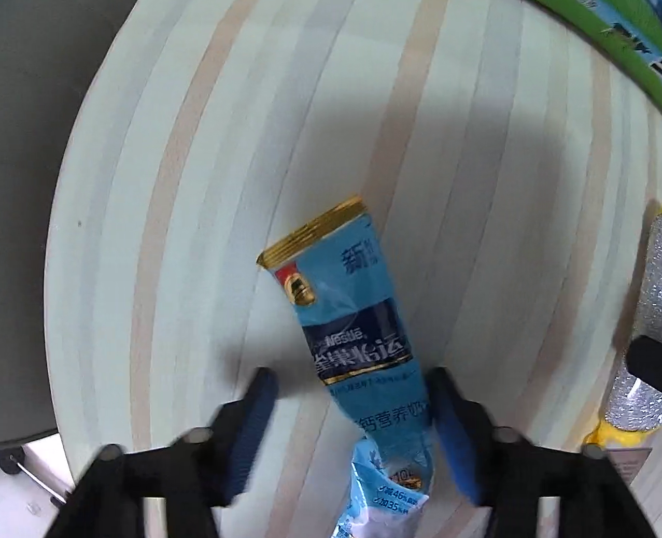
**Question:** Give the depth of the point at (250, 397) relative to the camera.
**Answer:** Roughly 3.8in.

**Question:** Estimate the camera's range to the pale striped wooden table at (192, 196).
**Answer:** Approximately 4.4in.

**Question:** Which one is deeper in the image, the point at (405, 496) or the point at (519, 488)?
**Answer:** It's the point at (405, 496).

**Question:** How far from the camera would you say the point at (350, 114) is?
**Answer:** 4.2in or so.

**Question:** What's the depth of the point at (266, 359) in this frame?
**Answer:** Roughly 4.6in.

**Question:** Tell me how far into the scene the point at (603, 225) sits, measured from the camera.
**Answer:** 4.1in.

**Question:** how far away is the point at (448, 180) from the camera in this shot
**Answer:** Approximately 4.2in.

